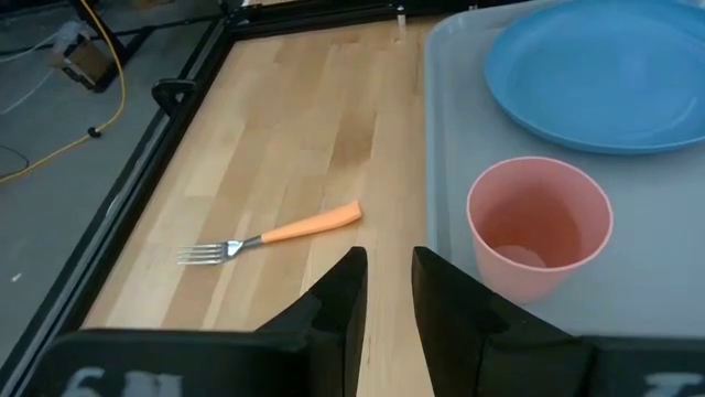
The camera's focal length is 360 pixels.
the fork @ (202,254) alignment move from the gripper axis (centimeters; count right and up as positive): [-18.5, -13.7]
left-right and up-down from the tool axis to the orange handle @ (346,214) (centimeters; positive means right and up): [-2.1, -8.5]
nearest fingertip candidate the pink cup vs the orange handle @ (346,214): pink cup
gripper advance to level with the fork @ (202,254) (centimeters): 26.2
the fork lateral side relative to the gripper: left
